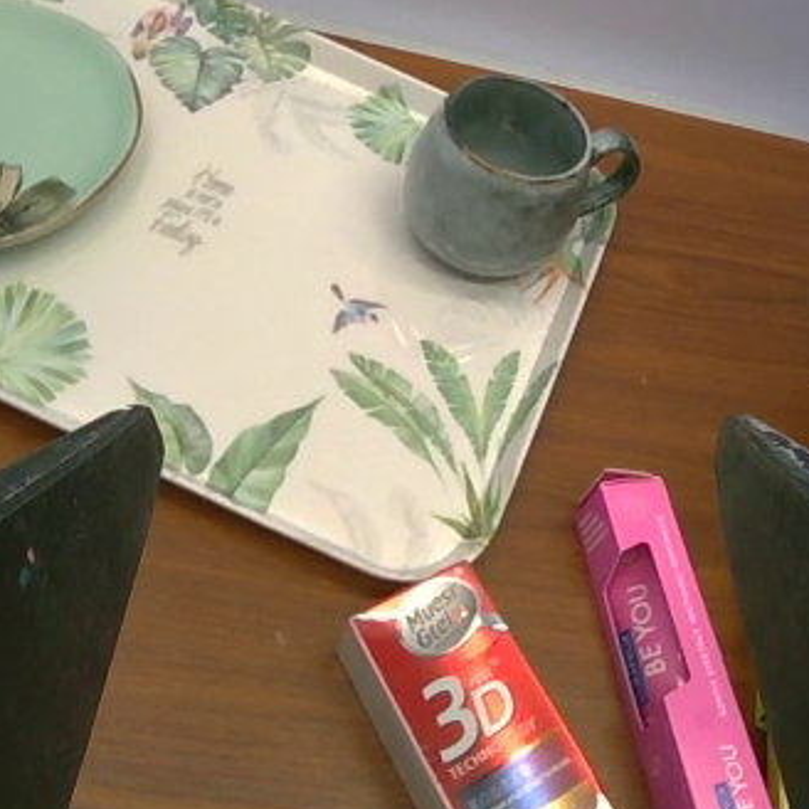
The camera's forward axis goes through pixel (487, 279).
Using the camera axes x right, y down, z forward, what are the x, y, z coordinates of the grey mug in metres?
[0.007, -0.047, 0.471]
